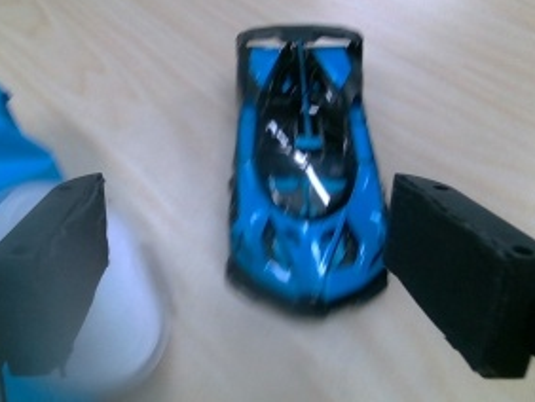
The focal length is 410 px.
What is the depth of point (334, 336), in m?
0.162
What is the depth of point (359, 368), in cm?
15.4
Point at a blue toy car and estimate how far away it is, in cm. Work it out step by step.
Position in the image: (306, 198)
Edges: (234, 169), (376, 169)
Size in pixels = 376 − 234 = 142 px
Actual size ≈ 6.1 cm
Distance = focal length × actual size ÷ size in pixels = 410 × 6.1 ÷ 142 = 17.6 cm
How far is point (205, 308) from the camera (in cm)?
17.1
